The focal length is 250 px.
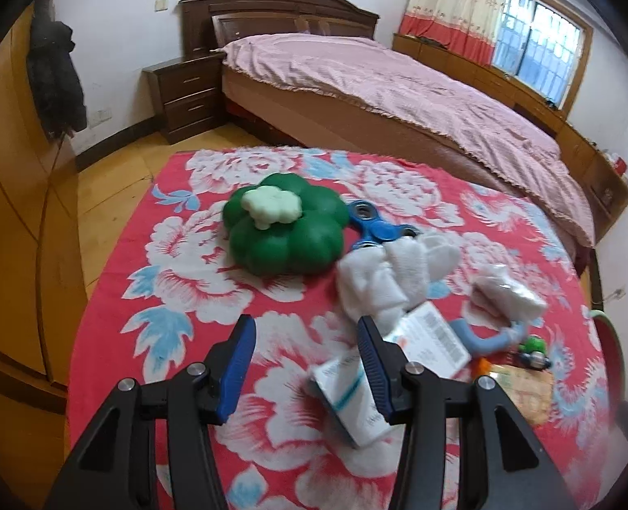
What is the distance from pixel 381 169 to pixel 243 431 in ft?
0.901

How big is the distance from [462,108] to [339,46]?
42.55 inches

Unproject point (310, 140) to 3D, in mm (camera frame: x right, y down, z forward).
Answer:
(-13, -491, 995)

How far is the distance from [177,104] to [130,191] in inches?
22.56

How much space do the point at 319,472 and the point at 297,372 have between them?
0.062 meters

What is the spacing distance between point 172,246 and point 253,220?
7.6 cm

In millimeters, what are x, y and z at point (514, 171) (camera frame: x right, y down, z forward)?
(590, -246, 533)

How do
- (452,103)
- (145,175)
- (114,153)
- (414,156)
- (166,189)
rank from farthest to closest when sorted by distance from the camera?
(114,153) → (145,175) → (452,103) → (414,156) → (166,189)

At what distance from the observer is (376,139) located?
766mm

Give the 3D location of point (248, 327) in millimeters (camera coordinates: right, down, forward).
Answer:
(-31, 34, 111)

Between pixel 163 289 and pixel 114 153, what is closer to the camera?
pixel 163 289

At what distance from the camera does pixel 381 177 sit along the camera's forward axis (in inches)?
10.14

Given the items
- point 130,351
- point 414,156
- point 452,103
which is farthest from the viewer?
point 452,103

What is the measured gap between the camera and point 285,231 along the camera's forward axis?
6.23 inches

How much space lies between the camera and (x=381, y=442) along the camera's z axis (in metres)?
0.109

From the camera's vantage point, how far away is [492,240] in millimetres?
222

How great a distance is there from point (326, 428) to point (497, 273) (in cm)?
16.1

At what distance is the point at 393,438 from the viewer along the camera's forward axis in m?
0.110

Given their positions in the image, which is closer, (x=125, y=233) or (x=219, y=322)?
(x=219, y=322)

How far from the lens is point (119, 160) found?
114.4cm

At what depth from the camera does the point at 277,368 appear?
0.132m

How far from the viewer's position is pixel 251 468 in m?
0.094

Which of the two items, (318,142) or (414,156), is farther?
(318,142)
